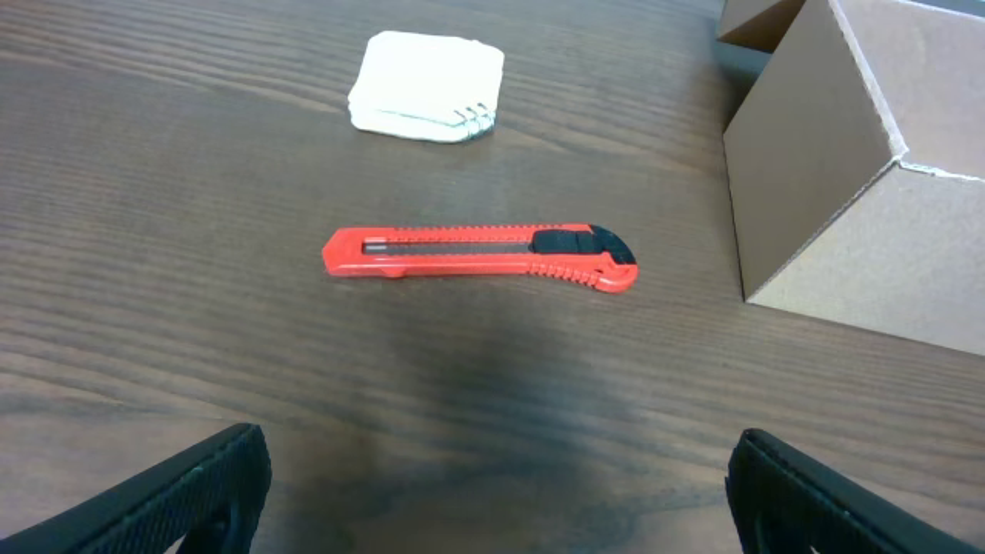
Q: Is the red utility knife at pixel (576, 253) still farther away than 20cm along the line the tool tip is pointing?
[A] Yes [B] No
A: B
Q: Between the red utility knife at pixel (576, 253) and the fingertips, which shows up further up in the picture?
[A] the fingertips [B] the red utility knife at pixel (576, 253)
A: B
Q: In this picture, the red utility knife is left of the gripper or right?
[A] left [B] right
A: B
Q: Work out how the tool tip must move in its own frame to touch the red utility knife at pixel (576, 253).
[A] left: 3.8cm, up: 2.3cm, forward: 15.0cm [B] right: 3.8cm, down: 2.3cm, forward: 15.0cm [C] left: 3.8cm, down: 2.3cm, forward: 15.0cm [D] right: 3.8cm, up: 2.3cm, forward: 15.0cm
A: B
